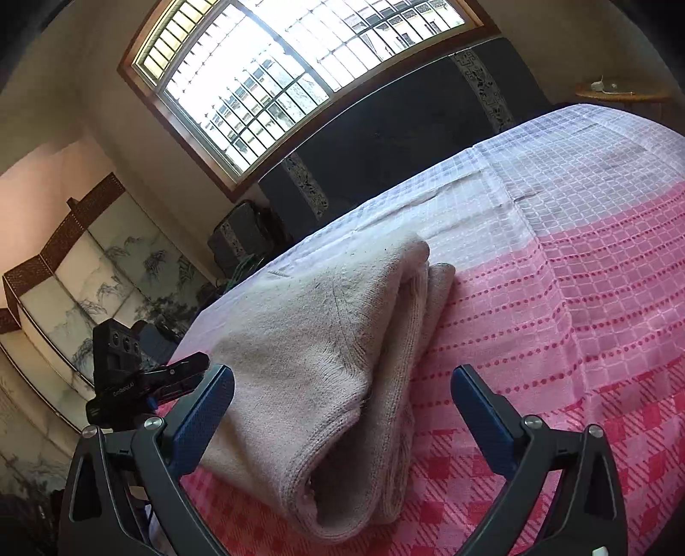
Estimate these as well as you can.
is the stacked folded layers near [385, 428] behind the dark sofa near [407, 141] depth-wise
no

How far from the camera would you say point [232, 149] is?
167.1 centimeters

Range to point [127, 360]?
23.1 centimeters

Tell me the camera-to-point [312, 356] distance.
17.1 centimeters

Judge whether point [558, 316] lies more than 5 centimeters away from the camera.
yes

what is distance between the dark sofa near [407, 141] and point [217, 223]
156.0 centimeters

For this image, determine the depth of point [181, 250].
195.2 centimeters

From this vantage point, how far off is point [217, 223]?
189.0 centimeters

